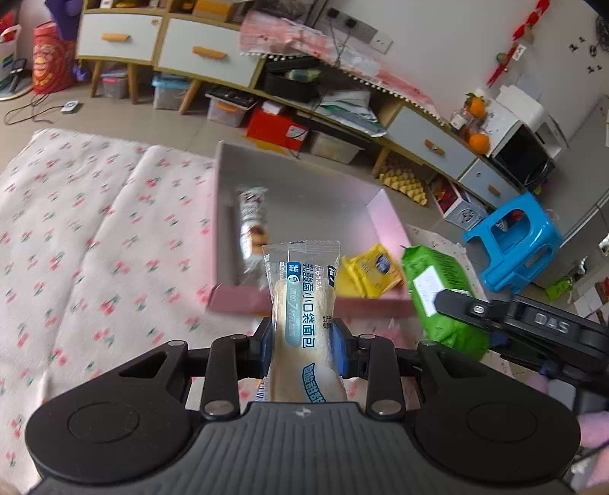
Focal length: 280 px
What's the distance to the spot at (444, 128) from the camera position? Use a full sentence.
From where the picture was taken, the spot at (444, 128) is about 981 mm away.
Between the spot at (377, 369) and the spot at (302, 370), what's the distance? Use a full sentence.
The spot at (377, 369) and the spot at (302, 370) are 58 mm apart.
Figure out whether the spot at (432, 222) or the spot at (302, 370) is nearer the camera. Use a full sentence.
In the depth comparison of the spot at (302, 370) and the spot at (432, 222), the closer one is the spot at (302, 370).
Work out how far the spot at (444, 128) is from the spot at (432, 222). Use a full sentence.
The 3D distance between the spot at (444, 128) and the spot at (432, 222) comes to 457 mm.
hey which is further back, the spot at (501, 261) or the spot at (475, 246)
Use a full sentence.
Of the spot at (501, 261) and the spot at (475, 246), the one with the larger depth is the spot at (475, 246).
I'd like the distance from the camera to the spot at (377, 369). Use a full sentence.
Looking through the camera, the spot at (377, 369) is about 79 mm away.
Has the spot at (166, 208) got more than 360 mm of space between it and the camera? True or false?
False
